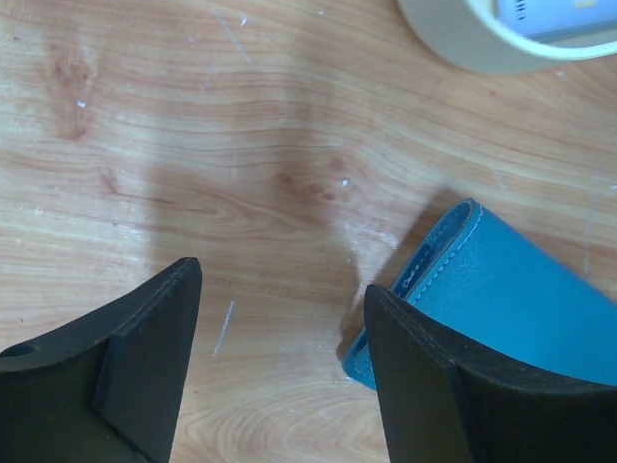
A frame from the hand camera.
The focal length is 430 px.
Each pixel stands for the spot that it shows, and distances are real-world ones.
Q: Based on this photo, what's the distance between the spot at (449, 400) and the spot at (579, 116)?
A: About 13.1cm.
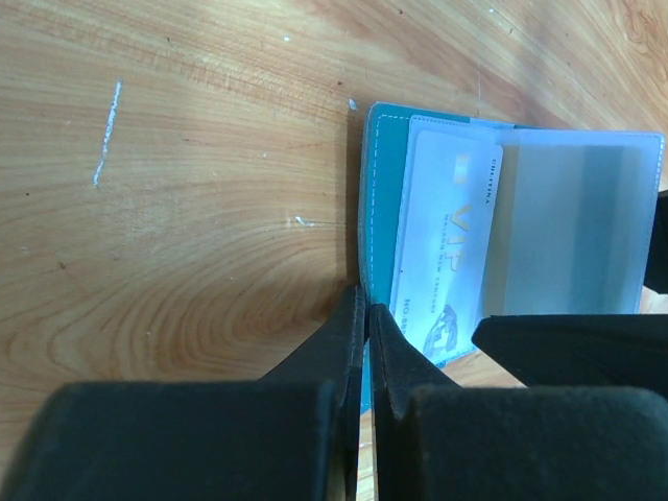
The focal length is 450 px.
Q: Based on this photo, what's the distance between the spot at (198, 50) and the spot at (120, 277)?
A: About 5.5cm.
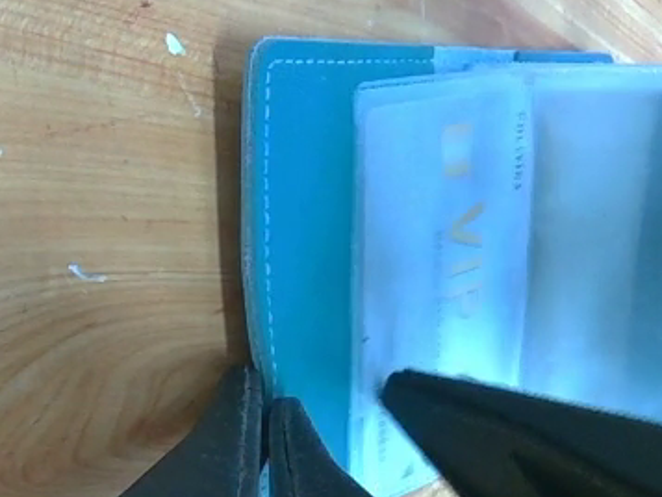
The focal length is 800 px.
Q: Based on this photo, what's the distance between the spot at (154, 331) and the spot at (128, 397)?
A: About 1.2cm.
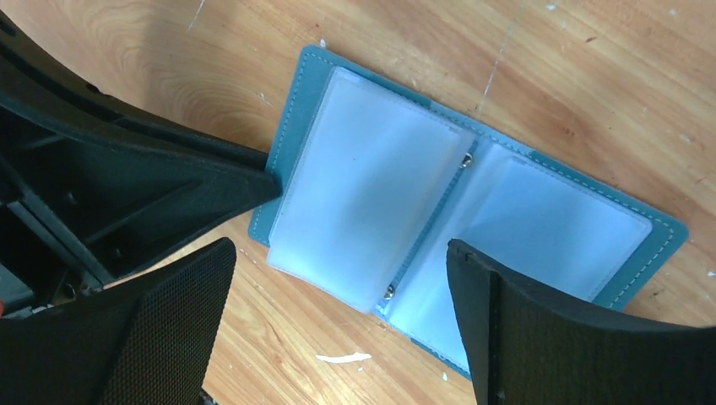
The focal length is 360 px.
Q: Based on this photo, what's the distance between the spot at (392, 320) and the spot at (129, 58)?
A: About 20.1cm.
